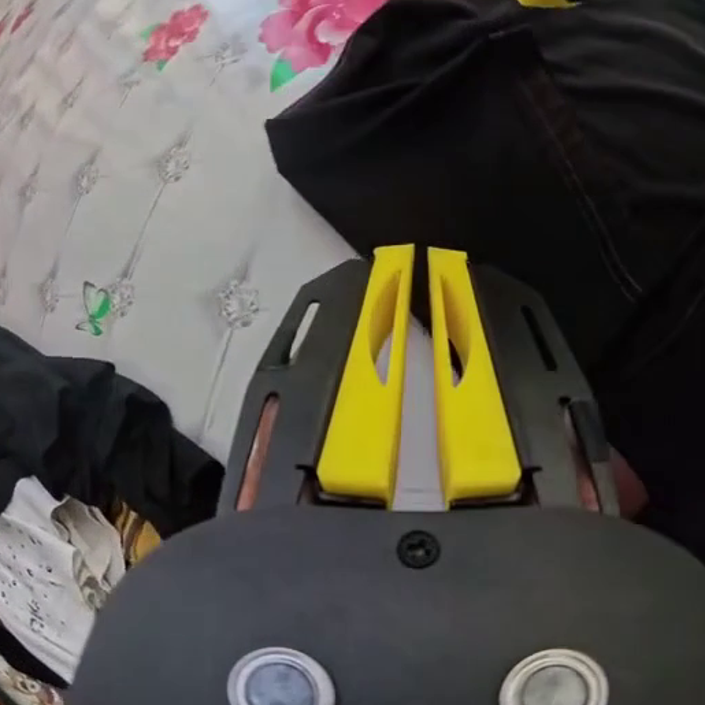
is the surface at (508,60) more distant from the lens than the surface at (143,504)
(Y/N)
N
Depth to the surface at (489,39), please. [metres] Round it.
0.18 meters
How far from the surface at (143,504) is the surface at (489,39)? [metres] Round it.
0.39 meters
